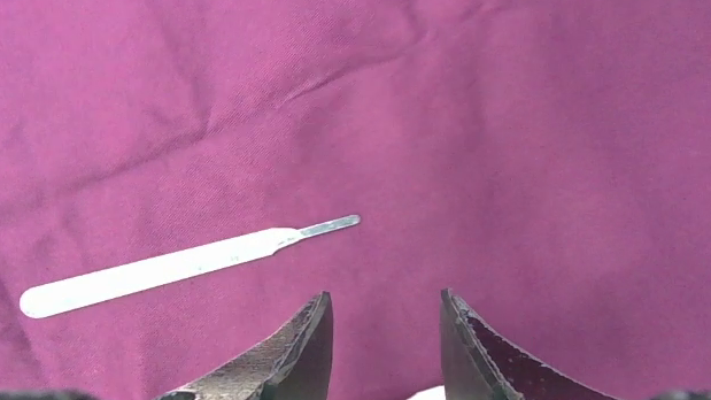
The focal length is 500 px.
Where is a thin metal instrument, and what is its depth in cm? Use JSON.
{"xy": [62, 295], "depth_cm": 17.7}
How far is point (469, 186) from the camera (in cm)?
18.7
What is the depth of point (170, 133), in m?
0.181
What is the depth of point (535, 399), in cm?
7.3
